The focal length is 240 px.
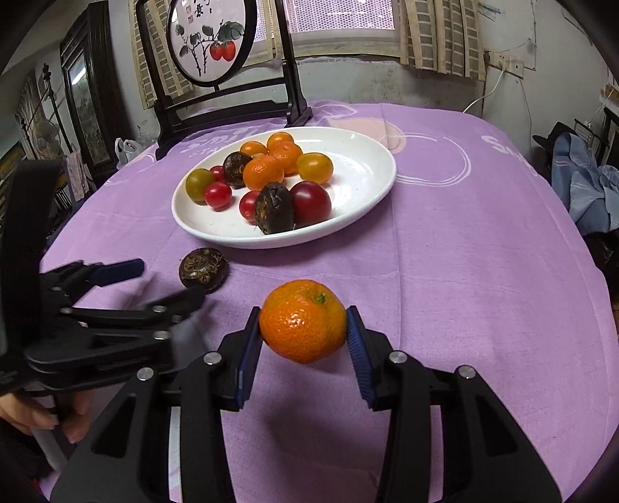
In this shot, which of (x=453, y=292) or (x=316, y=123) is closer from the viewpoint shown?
(x=453, y=292)

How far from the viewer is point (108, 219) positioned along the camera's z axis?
302mm

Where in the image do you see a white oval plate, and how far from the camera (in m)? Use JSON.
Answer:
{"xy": [359, 186], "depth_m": 0.248}

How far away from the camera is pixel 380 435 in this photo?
100 millimetres

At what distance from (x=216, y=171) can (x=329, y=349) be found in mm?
258

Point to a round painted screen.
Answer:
[213,42]

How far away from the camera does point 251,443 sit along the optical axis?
0.106 m

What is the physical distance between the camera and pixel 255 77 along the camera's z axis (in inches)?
34.31

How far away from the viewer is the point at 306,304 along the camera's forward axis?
103 millimetres

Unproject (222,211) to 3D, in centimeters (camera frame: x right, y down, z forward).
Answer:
(-9.3, -4.6, 25.1)

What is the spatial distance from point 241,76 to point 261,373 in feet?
3.966

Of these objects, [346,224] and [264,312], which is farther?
[346,224]

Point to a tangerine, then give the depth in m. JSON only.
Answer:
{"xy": [303, 321], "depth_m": 0.098}

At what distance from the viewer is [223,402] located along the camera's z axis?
62 millimetres

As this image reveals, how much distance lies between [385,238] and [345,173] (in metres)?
0.110

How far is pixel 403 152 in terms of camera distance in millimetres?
290

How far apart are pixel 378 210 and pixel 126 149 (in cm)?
130.2

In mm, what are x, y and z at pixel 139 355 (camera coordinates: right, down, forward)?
(-81, 49, 87)

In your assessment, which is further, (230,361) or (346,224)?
(346,224)

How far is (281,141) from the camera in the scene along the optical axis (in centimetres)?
30.2
